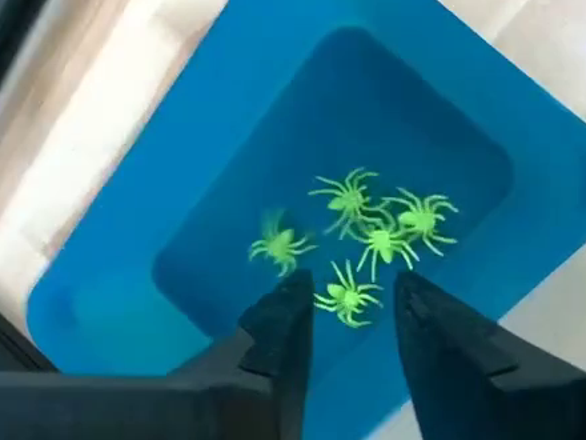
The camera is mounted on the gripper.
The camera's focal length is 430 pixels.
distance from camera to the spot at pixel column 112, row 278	20.5 cm.
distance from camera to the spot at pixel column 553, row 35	16.7 cm.
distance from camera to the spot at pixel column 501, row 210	18.2 cm.
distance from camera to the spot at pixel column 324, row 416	18.7 cm.
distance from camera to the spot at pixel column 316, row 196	20.1 cm.
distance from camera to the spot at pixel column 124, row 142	22.7 cm.
